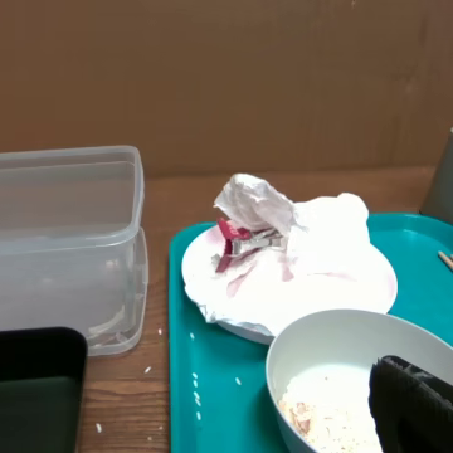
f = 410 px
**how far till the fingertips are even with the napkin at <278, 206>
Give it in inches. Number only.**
9.9

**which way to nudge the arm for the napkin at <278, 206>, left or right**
right

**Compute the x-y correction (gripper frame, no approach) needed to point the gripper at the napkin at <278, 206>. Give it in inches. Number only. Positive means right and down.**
(3.4, 2.6)

